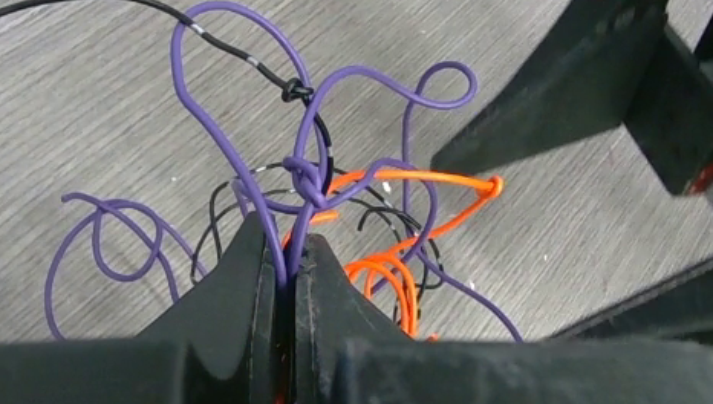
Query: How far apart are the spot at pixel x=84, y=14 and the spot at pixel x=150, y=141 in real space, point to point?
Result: About 2.1 inches apart.
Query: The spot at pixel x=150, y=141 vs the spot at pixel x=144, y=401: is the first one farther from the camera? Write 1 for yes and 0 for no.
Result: 1
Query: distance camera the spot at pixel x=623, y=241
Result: 14.6 inches, roughly.
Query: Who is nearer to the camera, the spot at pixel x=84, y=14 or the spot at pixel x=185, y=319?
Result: It's the spot at pixel x=185, y=319.
